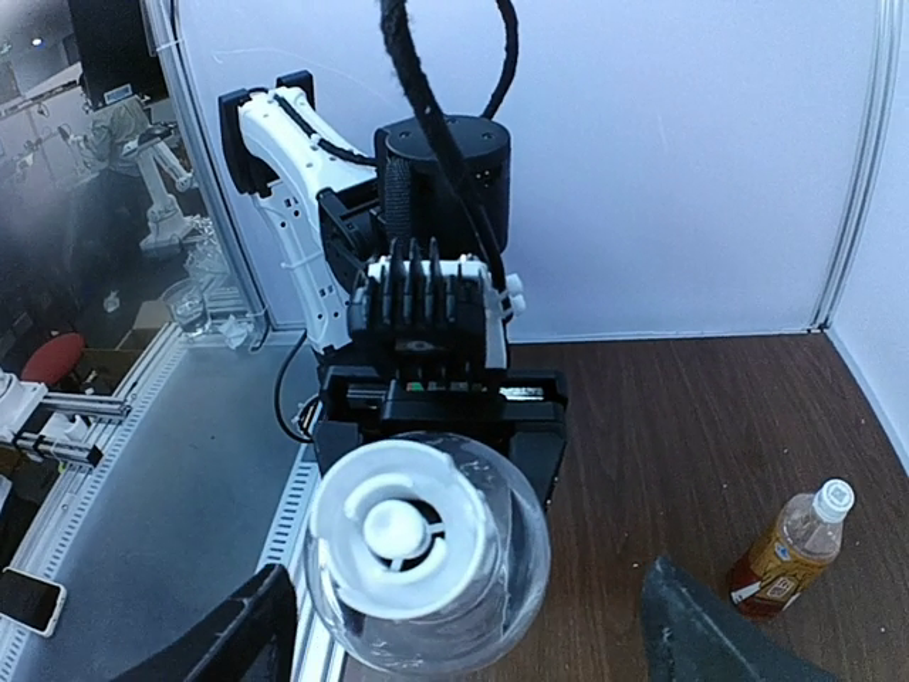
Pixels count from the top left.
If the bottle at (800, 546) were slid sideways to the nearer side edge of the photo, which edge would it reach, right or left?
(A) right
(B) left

(A) right

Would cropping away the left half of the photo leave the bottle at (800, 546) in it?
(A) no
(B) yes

(B) yes

